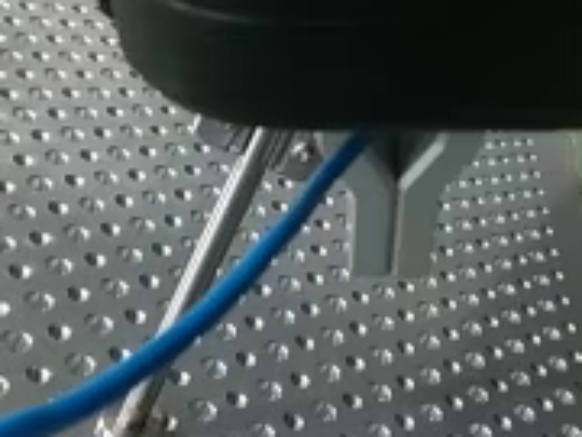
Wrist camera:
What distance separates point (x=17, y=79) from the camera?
0.415 m
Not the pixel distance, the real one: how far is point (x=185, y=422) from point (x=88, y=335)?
0.043 m
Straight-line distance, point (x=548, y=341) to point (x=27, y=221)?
0.220 m
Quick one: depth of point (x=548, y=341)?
0.418 m
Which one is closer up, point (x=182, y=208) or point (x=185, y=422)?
point (x=185, y=422)
